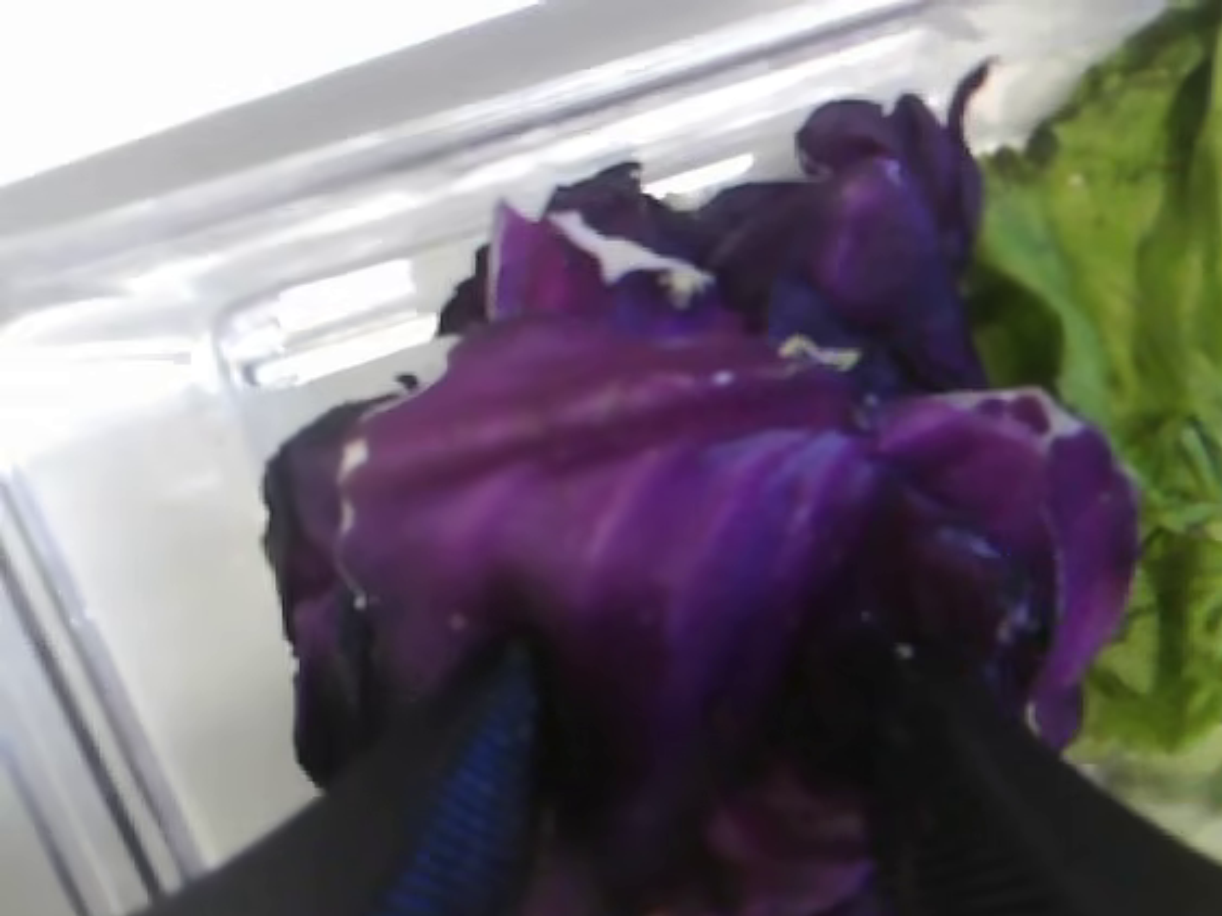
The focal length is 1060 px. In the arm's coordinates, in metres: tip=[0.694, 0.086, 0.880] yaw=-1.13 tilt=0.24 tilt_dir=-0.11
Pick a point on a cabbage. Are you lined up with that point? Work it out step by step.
Cabbage: at (717, 565)
Spot straight below the gripper: (706, 717)
Gap right in the picture ≈ -0.001 m
Gap up in the picture ≈ 0.021 m
Picture right, in the arm's axes = (cos(yaw), sin(yaw)) = (cos(-1.13), sin(-1.13)) = (0.427, -0.904)
Picture up, in the arm's axes = (-sin(yaw), cos(yaw)) = (0.904, 0.427)
Move = gap right × picture right + gap up × picture up = -0.001 × (0.427, -0.904) + 0.021 × (0.904, 0.427) = (0.019, 0.010) m
Goal = tip + move = (0.694, 0.086) + (0.019, 0.010) = (0.713, 0.096) m
Distance to move = √(0.019² + 0.010²) = 0.021 m
Lined up (within 0.02 m)? 0.021 ≥ 0.02, so no
